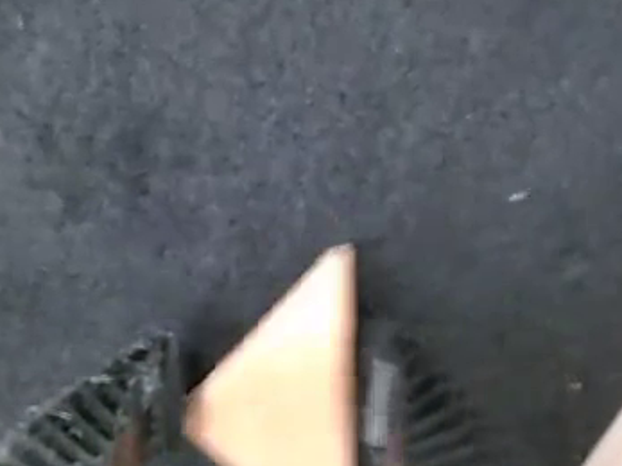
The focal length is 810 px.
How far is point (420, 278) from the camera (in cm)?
11.9
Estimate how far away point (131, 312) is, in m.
0.12
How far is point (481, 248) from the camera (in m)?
0.12
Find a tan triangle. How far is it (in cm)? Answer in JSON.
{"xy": [273, 409], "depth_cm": 12.2}
